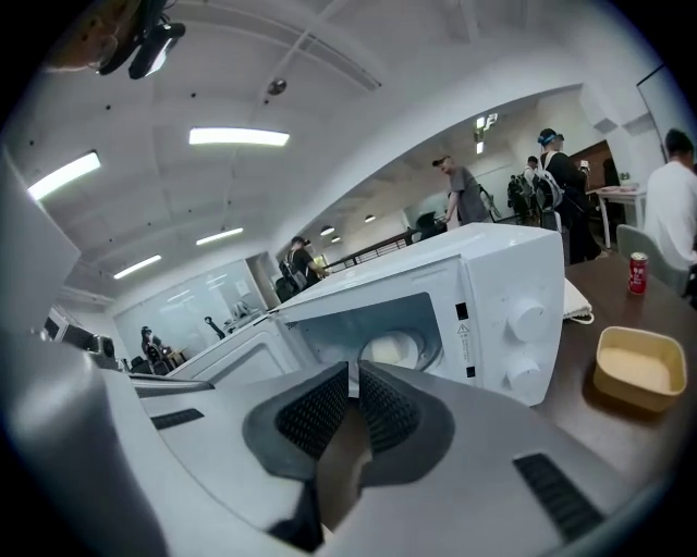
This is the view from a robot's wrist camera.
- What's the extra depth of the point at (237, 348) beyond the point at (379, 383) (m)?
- roughly 0.162 meters
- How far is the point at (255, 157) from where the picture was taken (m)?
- roughly 2.028 meters
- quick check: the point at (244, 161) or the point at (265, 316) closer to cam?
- the point at (265, 316)
